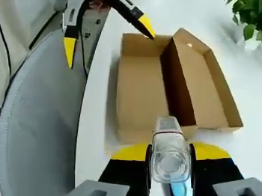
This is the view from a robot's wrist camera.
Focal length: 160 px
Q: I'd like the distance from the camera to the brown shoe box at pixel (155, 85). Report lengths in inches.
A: It's 17.5 inches away.
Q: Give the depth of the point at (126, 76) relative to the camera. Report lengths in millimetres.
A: 459 millimetres, roughly.
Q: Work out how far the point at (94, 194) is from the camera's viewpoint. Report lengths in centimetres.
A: 6.1 centimetres.
